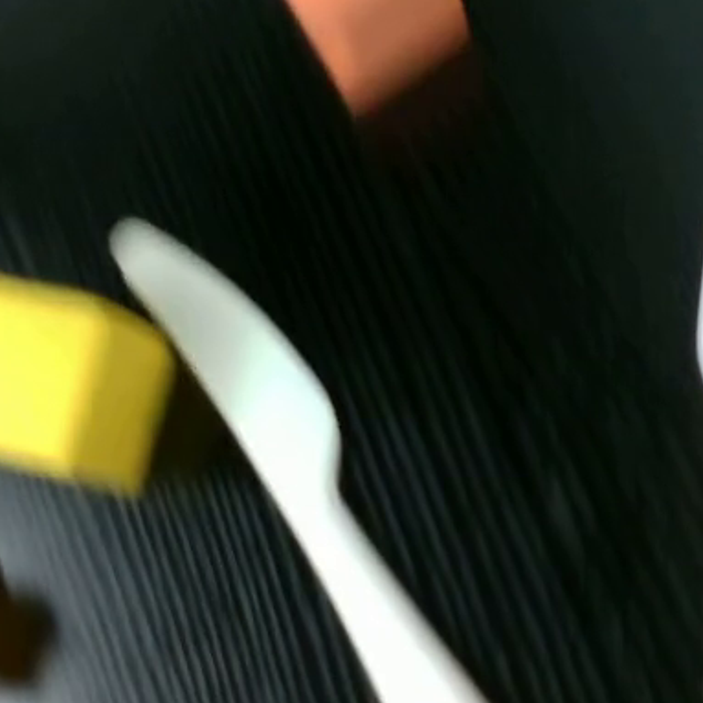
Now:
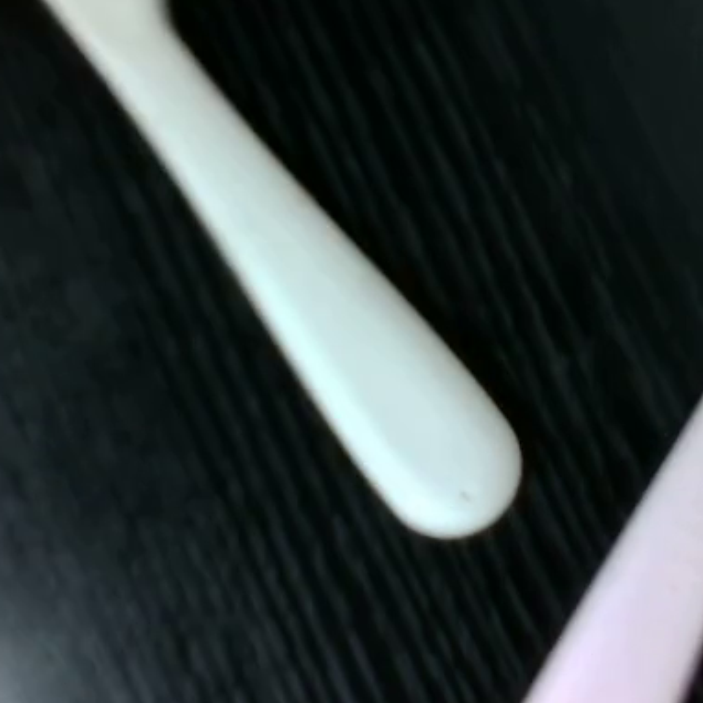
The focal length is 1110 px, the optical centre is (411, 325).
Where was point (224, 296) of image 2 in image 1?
[360, 695]
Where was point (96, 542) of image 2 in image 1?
out of view
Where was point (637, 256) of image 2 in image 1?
[672, 687]
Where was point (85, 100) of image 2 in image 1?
[279, 546]
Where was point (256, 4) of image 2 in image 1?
[399, 482]
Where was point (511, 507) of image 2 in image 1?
out of view
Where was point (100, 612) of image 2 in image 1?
out of view
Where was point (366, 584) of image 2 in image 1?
out of view
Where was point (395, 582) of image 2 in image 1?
out of view
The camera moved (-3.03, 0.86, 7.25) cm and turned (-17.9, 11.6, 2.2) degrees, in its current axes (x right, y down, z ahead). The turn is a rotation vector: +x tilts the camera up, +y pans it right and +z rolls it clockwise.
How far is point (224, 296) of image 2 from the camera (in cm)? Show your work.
Same point in image 1: (360, 695)
Lens distortion: small
Without the rotation = (360, 695) rotated by (17.9, -11.6, -2.2) degrees = (144, 345)
Shift in x = 144 − 224 = -80 px
Pixels from centre = 144 − 411 = -267 px
Depth = (focal length × move right − pixels from centre × move ahead) ÷ shift = (1110 × (-3.03) − (-267) × 7.25) ÷ (-80) = (-3363.3 − (-1935.75)) ÷ (-80) = -1427.55 ÷ (-80) = 17.8 cm
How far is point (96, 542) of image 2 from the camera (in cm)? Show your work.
Same point in image 1: out of view, so can't triangulate
Depth ≈ 18.0 cm
